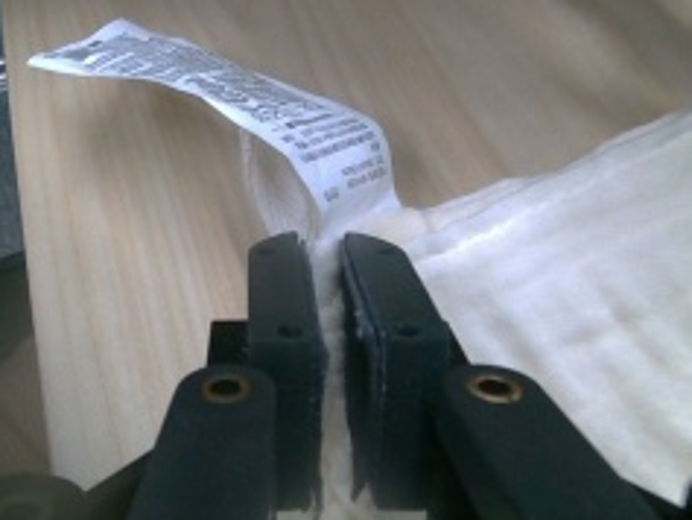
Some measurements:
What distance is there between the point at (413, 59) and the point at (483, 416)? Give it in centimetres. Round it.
11
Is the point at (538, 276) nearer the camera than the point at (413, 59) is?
yes
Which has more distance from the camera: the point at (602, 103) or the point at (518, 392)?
point at (602, 103)
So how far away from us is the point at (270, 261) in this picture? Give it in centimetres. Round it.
9
